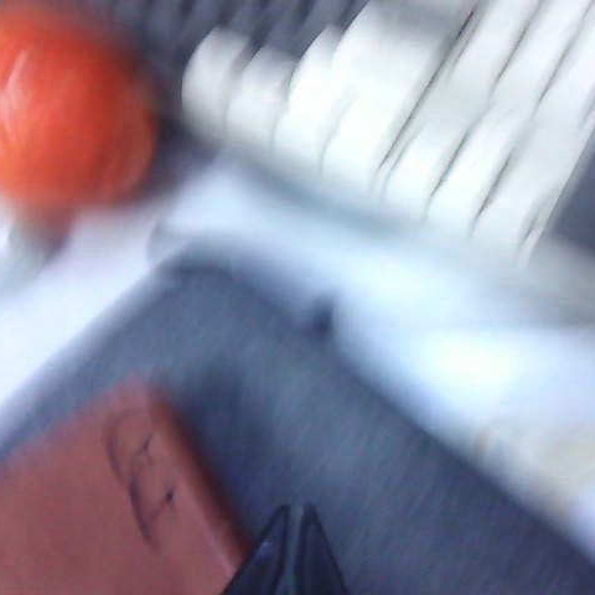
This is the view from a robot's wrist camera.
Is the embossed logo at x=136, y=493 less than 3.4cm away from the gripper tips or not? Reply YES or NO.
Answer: NO.
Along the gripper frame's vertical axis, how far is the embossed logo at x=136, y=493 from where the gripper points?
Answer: Down 4.1cm.
